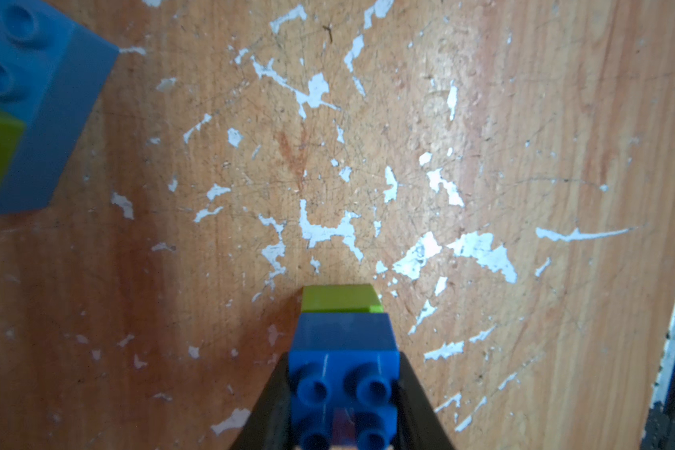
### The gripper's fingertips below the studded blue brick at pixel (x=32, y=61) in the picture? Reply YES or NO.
YES

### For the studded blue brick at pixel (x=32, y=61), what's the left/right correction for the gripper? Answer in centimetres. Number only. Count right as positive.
-9.5

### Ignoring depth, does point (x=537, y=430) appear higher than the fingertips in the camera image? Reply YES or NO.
NO

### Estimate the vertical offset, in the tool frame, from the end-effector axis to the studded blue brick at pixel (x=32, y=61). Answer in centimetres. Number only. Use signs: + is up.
9.0

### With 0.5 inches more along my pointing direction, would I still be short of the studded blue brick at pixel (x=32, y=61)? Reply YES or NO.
YES

